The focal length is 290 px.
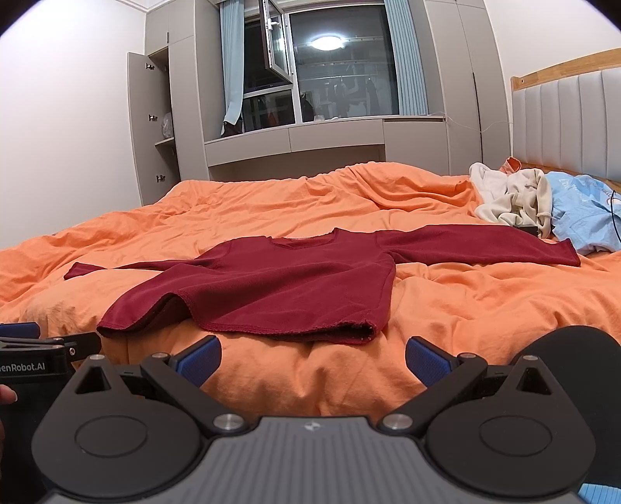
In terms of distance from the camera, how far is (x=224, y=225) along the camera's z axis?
1.021 metres

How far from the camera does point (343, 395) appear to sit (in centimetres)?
21.6

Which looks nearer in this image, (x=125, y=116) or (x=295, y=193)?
(x=295, y=193)

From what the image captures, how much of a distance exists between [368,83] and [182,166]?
196.1 cm

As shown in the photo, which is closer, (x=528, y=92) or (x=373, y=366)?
(x=373, y=366)

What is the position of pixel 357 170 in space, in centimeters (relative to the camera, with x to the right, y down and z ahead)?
(17.8, -41.1, 112.5)

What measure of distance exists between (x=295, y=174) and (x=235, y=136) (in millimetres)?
569

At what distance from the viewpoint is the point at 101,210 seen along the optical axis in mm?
1633

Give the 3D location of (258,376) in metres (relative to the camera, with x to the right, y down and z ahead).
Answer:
(-0.047, 0.090, 0.231)

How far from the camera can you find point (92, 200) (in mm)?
1540

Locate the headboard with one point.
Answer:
(567, 124)

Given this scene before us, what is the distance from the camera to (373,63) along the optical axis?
2.337m

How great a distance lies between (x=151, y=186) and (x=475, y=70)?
2.767 metres

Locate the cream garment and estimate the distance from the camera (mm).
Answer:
(512,198), 663 mm

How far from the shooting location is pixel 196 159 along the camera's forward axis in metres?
2.075

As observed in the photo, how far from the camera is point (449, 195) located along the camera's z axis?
3.035 feet

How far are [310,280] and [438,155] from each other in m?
1.881

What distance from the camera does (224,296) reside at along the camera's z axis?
1.005 feet

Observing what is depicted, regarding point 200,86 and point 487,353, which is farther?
point 200,86
